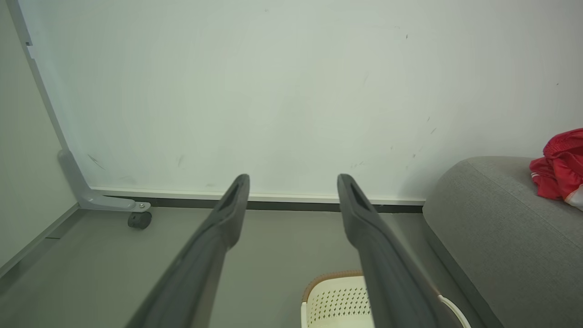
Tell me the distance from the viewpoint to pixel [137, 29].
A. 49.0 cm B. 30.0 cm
A. 49.0 cm
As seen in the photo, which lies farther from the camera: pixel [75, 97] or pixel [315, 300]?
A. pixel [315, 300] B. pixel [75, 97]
B. pixel [75, 97]
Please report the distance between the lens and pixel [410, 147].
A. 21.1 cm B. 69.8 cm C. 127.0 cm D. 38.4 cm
B. 69.8 cm
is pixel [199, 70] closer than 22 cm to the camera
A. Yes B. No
B. No
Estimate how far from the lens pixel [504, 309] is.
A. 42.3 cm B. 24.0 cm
A. 42.3 cm
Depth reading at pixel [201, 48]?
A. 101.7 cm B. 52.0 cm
B. 52.0 cm
